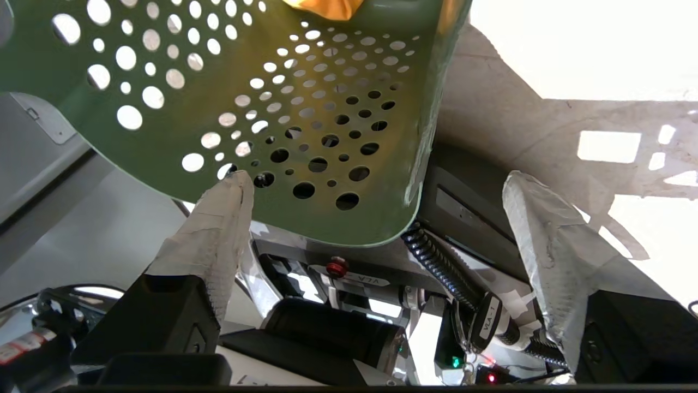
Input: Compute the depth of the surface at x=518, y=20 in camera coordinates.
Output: 38.0 centimeters
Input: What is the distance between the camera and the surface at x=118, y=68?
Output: 26.4 centimeters
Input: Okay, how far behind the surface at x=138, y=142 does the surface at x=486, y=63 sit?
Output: 13.8 centimeters
